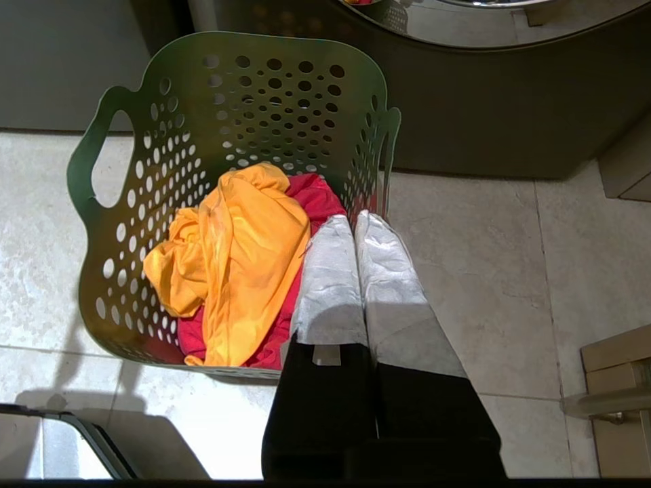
depth to the yellow-orange garment @ (x=240, y=257) (cm)	55
camera proximity the basket @ (x=260, y=88) vs point (x=548, y=221)	basket @ (x=260, y=88)
closest between point (x=8, y=322) and point (x=640, y=39)	point (x=640, y=39)
camera distance difference point (x=45, y=217) vs point (x=617, y=77) (cm)	15
